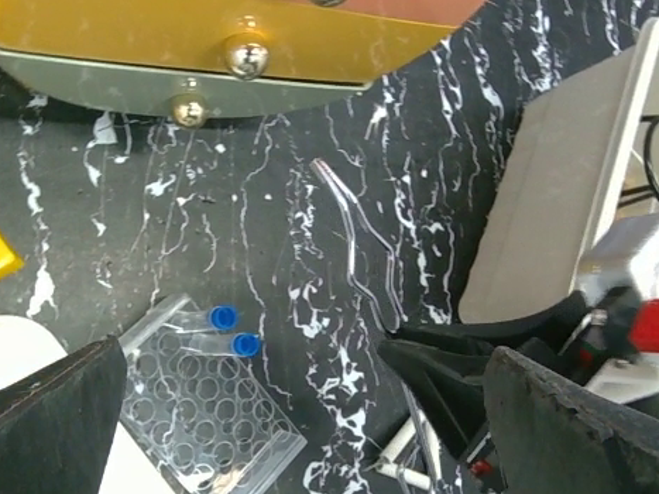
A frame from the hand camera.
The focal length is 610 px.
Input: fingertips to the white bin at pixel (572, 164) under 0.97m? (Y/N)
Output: Y
